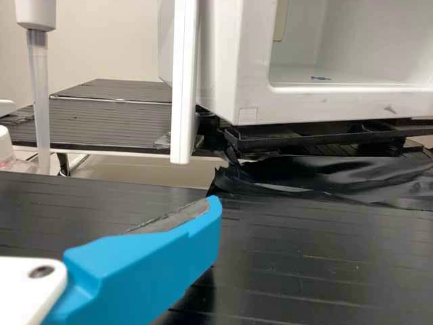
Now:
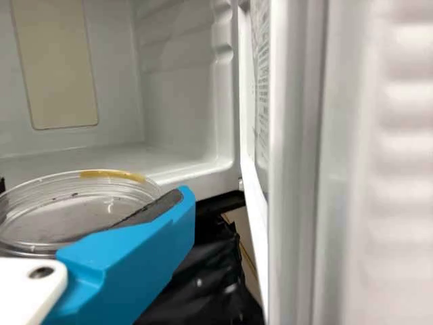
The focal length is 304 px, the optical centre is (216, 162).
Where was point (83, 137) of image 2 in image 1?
[268, 51]
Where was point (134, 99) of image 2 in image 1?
[318, 20]
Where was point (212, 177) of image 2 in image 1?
[426, 93]
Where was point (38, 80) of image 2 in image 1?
out of view
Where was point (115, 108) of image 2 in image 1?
[299, 27]
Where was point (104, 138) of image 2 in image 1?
[283, 56]
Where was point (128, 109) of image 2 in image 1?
[310, 30]
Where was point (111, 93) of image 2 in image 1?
[301, 11]
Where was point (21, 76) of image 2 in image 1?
out of view
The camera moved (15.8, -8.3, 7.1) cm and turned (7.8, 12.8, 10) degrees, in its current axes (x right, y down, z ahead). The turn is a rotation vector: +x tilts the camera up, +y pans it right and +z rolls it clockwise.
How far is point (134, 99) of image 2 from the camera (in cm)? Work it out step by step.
In image 1: (318, 20)
Lens distortion: small
With the camera's turn undone = (318, 20) rotated by (-7.8, -12.8, -10) degrees = (223, 64)
Parallax in x = 223 - 134 = 89 px
Pixels from centre = 223 - 216 = 7 px
Depth = (focal length * move right - pixels from centre * move ahead) / parallax = (304 * 15.8 - 7 * 7.1) / 89 = (4803.2 - 49.7) / 89 = 4753.5 / 89 = 53.4 cm
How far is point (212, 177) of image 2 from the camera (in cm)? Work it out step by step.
In image 1: (426, 93)
Lens distortion: small
With the camera's turn undone = (426, 93) rotated by (-7.8, -12.8, -10) degrees = (325, 115)
Parallax in x = 325 - 212 = 113 px
Pixels from centre = 325 - 216 = 109 px
Depth = (focal length * move right - pixels from centre * move ahead) / parallax = (304 * 15.8 - 109 * 7.1) / 113 = (4803.2 - 773.9) / 113 = 4029.3 / 113 = 35.7 cm
